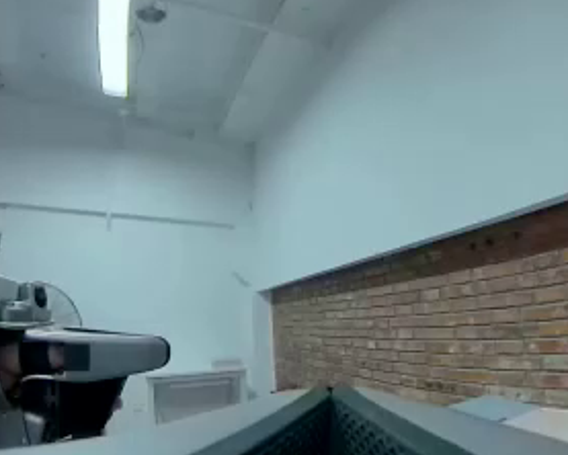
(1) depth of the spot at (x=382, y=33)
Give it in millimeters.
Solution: 1533 millimeters
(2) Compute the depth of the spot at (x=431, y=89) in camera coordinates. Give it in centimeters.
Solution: 119 centimeters
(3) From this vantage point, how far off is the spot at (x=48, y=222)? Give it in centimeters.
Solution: 267 centimeters
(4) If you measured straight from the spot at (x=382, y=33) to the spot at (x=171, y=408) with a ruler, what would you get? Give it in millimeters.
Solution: 3325 millimeters
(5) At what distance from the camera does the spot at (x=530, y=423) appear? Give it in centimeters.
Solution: 56 centimeters
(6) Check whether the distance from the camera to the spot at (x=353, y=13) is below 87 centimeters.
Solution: no
